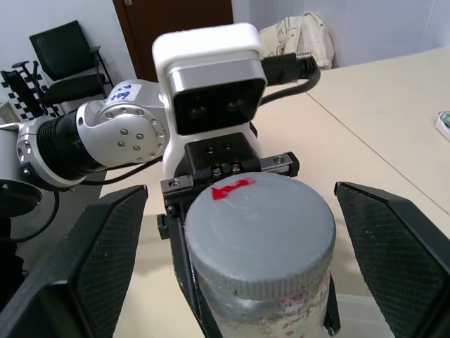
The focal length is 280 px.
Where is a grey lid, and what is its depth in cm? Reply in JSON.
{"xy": [260, 242], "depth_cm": 7.5}
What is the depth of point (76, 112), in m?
0.21
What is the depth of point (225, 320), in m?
0.08
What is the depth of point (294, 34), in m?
1.11
